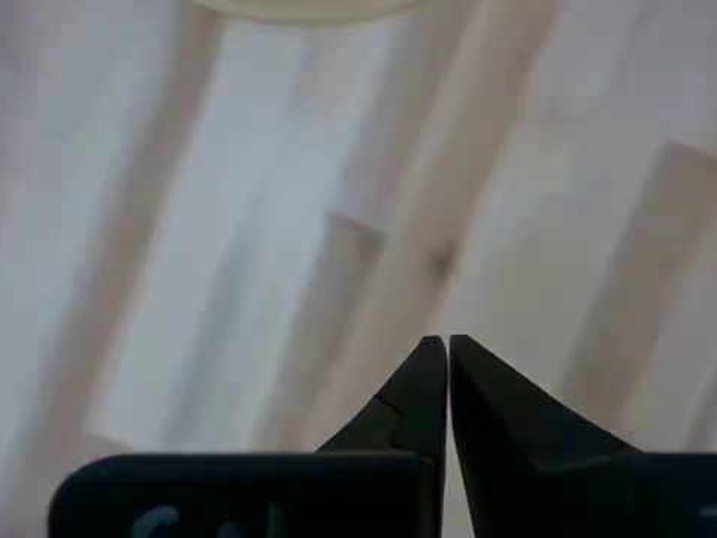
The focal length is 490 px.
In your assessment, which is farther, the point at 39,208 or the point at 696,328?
the point at 39,208

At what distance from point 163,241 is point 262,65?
121 millimetres

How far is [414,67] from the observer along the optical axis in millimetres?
285

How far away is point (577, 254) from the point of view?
0.932 feet

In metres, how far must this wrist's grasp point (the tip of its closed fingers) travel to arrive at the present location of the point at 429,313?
0.188

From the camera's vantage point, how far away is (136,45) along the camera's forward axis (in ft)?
0.977

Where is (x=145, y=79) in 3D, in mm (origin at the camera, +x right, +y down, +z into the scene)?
(-126, -112, 299)

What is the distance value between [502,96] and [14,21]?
0.958 feet

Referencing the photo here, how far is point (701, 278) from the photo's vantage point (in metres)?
0.279

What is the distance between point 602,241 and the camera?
282 mm

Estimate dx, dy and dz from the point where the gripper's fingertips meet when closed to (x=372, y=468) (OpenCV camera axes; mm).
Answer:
(-19, -6, -73)

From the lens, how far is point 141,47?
0.298 m

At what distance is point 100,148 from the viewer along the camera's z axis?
0.304 metres

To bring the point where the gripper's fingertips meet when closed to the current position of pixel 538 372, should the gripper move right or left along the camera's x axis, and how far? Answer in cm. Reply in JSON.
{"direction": "right", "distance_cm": 9.2}

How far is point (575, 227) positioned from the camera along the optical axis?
0.283 metres

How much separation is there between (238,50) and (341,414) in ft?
0.751

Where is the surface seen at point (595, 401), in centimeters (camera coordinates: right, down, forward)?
(14.9, 8.3, 29.0)

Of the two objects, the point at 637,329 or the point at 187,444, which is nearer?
the point at 637,329

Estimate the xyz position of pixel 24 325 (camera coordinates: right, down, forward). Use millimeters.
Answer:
(-206, 35, 316)

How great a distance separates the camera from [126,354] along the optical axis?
312 millimetres

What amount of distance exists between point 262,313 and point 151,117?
134 millimetres

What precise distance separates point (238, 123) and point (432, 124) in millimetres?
116

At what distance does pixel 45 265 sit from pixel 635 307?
1.194 ft

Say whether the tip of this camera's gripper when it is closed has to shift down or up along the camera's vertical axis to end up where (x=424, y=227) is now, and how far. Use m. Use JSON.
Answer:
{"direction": "up", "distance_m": 0.045}
